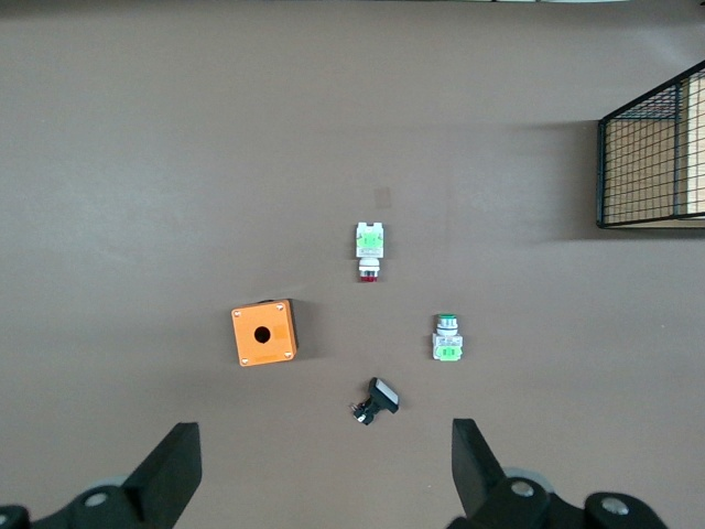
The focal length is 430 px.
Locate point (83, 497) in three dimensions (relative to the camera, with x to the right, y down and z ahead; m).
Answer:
(-0.067, 0.056, 0.103)

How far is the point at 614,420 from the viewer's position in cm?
63.1

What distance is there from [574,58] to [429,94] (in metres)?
0.22

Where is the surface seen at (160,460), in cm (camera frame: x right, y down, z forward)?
(-5.6, 5.5, 12.2)

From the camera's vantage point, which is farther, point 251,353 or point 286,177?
point 286,177

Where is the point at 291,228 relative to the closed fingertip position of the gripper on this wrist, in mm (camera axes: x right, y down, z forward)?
(-83, -121, 455)

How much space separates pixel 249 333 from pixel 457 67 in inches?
18.70

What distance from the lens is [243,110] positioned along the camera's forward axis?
2.012 ft

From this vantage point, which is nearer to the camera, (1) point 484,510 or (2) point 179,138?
(1) point 484,510

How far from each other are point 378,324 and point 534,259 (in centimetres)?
24.8

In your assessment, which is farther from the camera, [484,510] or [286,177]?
[286,177]

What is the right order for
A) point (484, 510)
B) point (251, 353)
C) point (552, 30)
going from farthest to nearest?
point (552, 30) → point (251, 353) → point (484, 510)

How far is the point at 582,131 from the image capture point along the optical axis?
0.62 m

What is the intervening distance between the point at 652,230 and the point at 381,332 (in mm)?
425

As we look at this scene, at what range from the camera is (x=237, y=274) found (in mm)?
621

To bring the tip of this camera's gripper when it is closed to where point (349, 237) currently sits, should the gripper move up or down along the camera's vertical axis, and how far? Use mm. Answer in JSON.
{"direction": "up", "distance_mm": 108}

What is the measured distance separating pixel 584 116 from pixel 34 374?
2.921ft

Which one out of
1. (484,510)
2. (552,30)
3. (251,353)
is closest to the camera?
(484,510)

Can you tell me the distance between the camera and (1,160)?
2.013 feet

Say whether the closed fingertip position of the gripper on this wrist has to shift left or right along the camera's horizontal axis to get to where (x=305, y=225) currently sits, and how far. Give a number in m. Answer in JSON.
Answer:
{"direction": "left", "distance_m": 0.062}

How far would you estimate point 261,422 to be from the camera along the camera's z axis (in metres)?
0.63

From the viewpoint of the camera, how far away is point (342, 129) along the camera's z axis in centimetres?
61.5

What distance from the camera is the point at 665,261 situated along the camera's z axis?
62.3cm

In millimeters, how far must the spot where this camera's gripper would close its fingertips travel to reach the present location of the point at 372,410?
471

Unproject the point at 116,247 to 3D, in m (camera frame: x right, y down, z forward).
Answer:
(-0.350, -0.032, 0.619)

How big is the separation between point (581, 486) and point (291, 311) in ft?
1.66

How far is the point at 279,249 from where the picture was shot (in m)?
0.62
